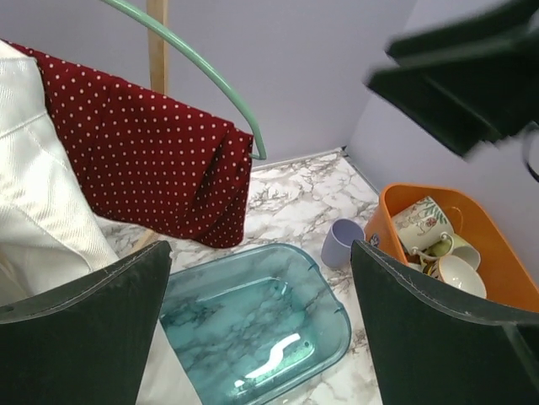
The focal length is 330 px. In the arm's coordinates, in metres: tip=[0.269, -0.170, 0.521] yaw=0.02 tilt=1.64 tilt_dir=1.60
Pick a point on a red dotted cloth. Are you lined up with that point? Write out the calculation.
Red dotted cloth: pixel (160, 164)
Spot straight below the gripper: below the picture
Error right in the picture ≈ -0.091 m
Error up in the picture ≈ 0.199 m
Picture right, in the arm's axes = (cos(yaw), sin(yaw)) = (cos(0.02), sin(0.02)) = (1.000, 0.020)
Picture up, in the arm's axes = (-sin(yaw), cos(yaw)) = (-0.020, 1.000)
Move = error right × picture right + error up × picture up = -0.091 × (1.000, 0.020) + 0.199 × (-0.020, 1.000) = (-0.095, 0.197) m
New position = tip + move = (0.269, -0.170) + (-0.095, 0.197) = (0.174, 0.027) m
Length of the move = √((-0.095)² + 0.197²) = 0.219 m
Lined up (within 0.02 m)? 0.219 ≥ 0.02, so no
